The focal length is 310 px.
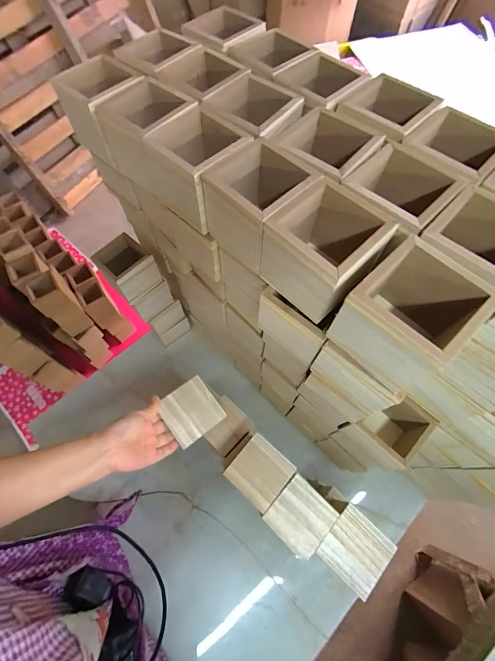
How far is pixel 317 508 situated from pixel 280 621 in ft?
1.340

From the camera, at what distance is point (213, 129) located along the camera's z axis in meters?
0.369

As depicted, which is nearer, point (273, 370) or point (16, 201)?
point (273, 370)

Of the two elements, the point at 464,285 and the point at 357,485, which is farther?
the point at 357,485

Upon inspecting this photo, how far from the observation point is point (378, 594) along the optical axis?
1.221m

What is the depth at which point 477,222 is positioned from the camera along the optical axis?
0.326m

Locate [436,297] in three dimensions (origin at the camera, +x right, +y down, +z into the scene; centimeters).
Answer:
(17.7, -3.2, 30.1)

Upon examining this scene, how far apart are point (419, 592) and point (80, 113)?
158.5cm

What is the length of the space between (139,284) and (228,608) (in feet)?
2.489

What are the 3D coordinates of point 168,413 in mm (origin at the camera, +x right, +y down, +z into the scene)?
(-138, 141, 534)

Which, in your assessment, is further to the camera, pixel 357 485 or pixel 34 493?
pixel 357 485

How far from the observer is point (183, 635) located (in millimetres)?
714

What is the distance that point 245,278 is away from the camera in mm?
424

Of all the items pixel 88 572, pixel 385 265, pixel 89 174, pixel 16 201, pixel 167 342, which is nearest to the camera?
pixel 385 265

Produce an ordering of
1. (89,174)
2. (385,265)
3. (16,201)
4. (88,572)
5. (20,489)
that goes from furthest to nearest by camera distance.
(89,174), (16,201), (88,572), (20,489), (385,265)

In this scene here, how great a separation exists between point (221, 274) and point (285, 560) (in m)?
0.687

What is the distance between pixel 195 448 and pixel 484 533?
1.020m

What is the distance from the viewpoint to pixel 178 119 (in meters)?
0.357

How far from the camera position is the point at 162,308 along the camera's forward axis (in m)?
0.773

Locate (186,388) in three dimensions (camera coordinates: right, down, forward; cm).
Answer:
(-11.0, 10.2, 55.1)

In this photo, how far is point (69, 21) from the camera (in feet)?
5.351

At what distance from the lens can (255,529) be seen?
76.0 centimetres

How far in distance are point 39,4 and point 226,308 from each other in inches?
82.08
